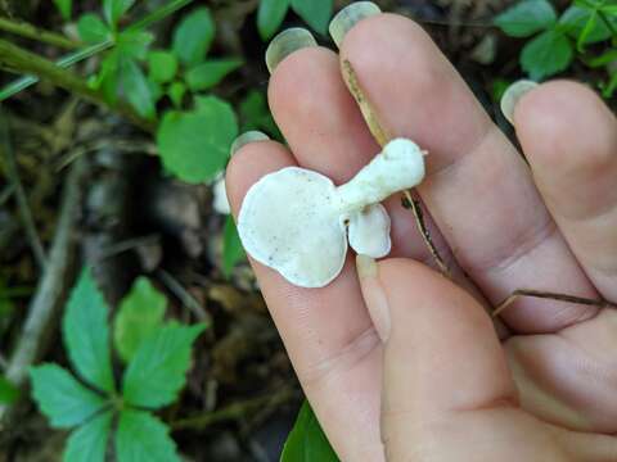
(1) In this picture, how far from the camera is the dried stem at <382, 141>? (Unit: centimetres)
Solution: approximately 21.3 cm
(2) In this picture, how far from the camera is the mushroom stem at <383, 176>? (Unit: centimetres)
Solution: approximately 20.7 cm
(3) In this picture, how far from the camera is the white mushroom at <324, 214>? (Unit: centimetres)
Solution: approximately 22.3 cm
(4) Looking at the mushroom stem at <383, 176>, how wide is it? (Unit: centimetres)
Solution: approximately 0.7 cm
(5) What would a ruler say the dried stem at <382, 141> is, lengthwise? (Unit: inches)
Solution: approximately 1.8 in
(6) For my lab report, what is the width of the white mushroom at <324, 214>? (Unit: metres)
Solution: approximately 0.021 m
